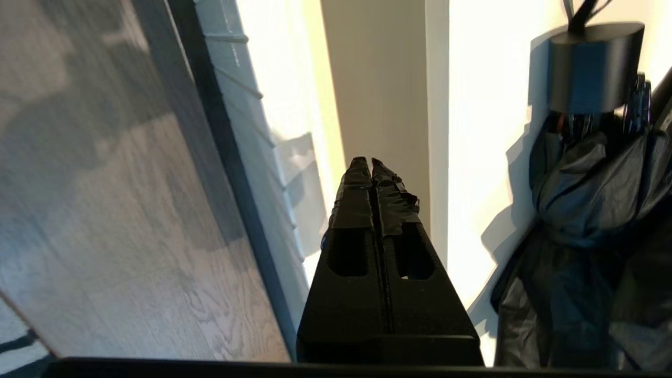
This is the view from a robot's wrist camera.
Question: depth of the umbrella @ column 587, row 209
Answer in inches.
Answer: 7.5

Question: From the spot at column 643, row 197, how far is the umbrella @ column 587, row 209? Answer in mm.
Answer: 29

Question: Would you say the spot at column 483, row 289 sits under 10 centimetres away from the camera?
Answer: No

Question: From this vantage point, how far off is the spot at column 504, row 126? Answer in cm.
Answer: 20.1

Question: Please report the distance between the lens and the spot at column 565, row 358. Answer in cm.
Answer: 22.5

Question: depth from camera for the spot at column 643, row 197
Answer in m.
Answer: 0.186

